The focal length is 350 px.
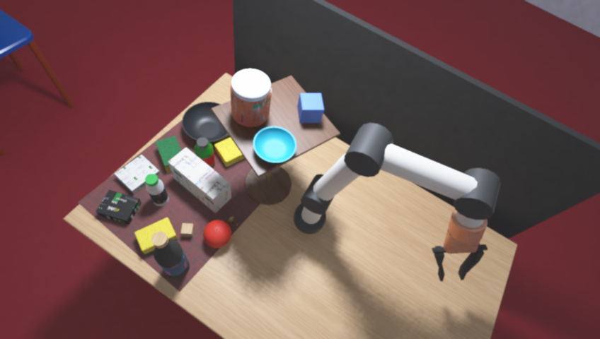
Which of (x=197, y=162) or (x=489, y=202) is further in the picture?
(x=197, y=162)

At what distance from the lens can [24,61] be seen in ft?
6.425

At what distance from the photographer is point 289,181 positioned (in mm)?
1069

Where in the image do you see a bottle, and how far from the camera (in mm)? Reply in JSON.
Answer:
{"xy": [156, 190], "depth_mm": 909}

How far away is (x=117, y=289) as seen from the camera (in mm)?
1456

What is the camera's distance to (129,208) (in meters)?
0.940

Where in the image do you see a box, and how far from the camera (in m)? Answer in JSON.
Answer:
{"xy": [136, 174], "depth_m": 0.994}

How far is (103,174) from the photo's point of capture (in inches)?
66.73

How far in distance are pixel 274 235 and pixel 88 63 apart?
1.719 m

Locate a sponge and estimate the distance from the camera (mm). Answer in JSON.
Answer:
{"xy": [168, 150], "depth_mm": 1029}

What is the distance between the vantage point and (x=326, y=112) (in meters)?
1.220

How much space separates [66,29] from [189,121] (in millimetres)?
1612

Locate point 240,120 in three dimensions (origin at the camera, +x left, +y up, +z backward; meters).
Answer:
(0.128, 0.105, -0.759)

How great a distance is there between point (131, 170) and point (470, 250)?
89.7cm

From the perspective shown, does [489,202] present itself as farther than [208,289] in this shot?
No

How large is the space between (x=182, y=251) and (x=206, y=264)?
13.7 centimetres

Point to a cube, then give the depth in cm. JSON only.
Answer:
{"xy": [187, 229], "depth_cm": 93.4}

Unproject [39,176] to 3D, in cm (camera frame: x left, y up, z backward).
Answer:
(121.0, -3.5, -164.7)

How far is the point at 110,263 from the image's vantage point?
1501 millimetres

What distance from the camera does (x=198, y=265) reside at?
0.919m

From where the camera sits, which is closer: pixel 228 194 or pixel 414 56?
pixel 414 56
